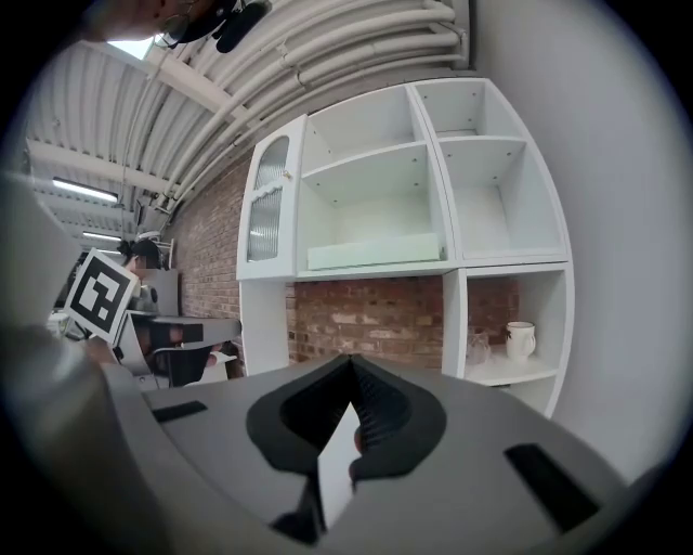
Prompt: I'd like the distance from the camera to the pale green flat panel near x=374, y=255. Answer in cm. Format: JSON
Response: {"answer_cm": 36.5}

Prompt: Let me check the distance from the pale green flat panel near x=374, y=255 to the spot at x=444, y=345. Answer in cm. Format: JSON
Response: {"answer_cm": 37.7}

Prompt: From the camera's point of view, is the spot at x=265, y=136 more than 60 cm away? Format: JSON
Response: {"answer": true}

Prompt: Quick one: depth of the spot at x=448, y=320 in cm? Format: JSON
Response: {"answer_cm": 41.4}

